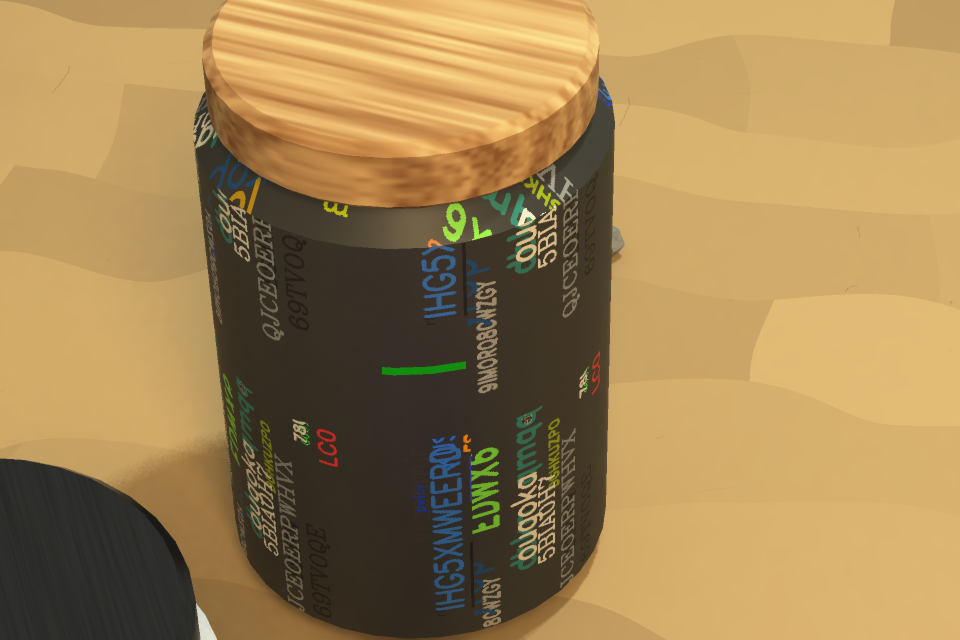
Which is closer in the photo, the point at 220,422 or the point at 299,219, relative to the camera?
the point at 299,219

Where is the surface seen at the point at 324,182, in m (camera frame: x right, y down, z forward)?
(-0.028, -0.025, 0.448)

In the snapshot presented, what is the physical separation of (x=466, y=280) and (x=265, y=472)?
73 millimetres

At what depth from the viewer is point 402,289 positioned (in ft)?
1.498

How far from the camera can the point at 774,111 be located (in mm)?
669

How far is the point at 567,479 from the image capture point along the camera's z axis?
0.508 m

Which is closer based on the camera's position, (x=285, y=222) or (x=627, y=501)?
(x=285, y=222)

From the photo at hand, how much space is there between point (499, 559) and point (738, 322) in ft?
0.398

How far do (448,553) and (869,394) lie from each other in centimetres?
12.9

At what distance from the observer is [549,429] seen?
49.4 cm

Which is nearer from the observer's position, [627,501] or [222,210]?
[222,210]

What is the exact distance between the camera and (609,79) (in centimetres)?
68.2

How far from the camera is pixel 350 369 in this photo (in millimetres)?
471

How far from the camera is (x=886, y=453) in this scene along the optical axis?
1.856 ft

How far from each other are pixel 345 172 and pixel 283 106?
18 mm

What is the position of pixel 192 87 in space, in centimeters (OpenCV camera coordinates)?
(-7.9, -6.4, 68.2)

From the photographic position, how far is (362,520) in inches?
19.54
